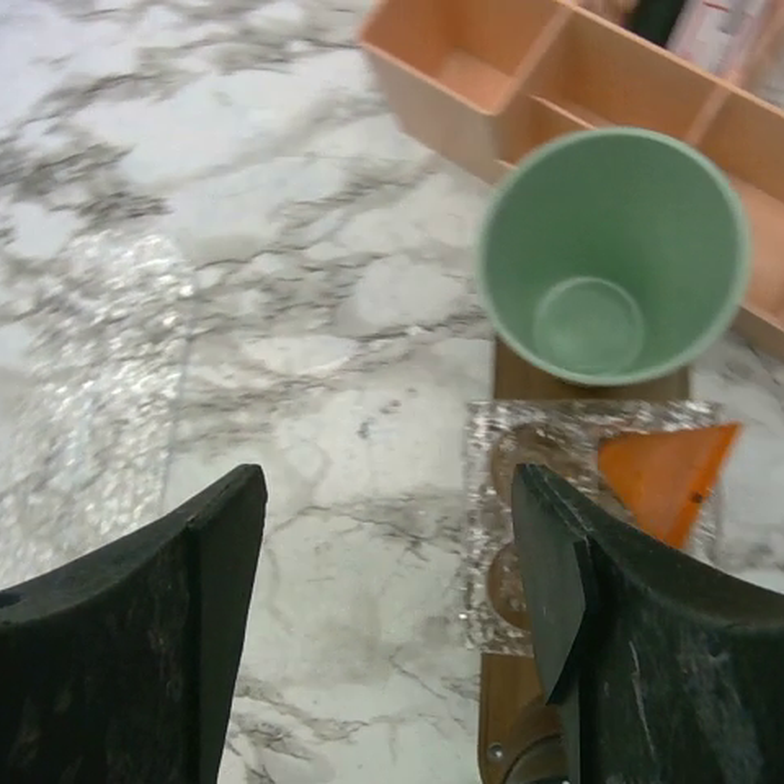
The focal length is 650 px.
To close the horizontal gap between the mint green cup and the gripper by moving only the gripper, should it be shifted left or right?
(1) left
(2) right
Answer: 2
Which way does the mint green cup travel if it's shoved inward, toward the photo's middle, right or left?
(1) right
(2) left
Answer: 2
